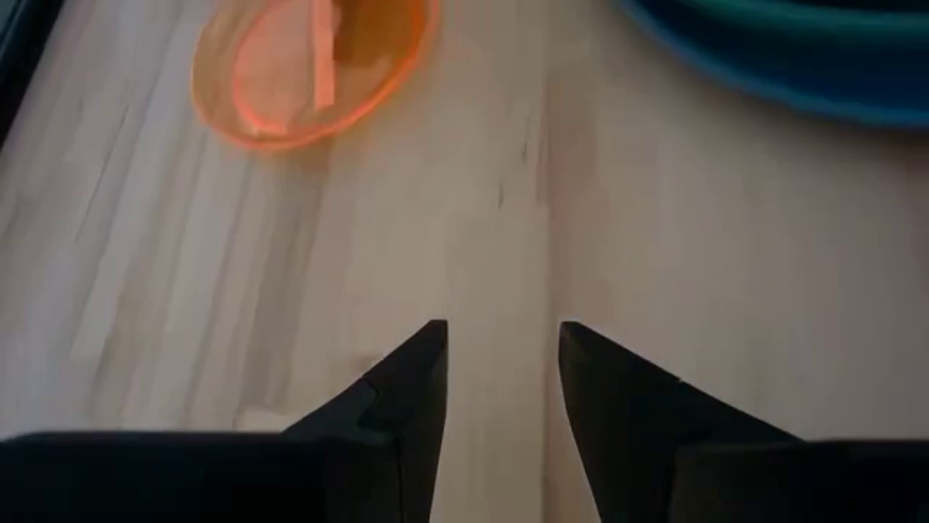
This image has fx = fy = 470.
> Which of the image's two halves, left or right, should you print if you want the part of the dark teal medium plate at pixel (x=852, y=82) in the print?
right
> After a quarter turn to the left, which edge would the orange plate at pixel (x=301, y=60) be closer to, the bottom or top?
bottom
